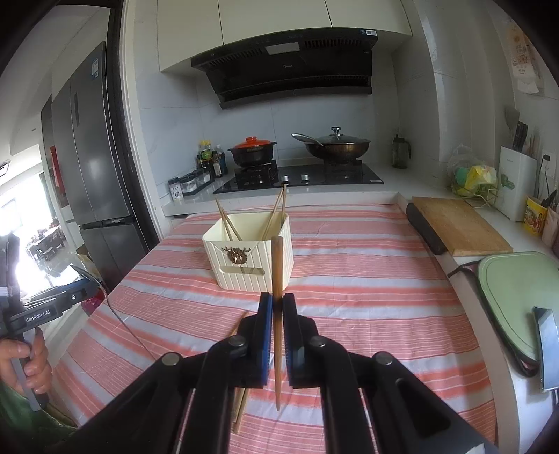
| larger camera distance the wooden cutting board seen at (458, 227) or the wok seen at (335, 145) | The wok. |
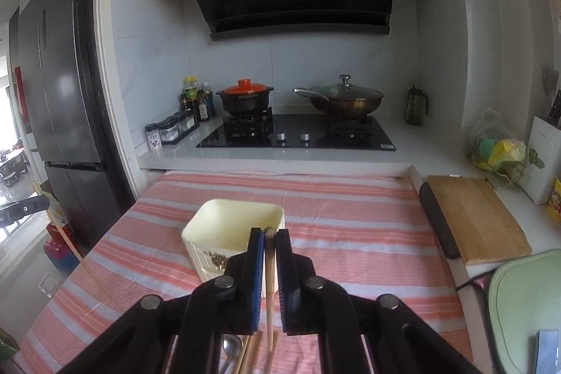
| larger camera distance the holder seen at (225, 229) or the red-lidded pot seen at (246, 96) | The red-lidded pot. |
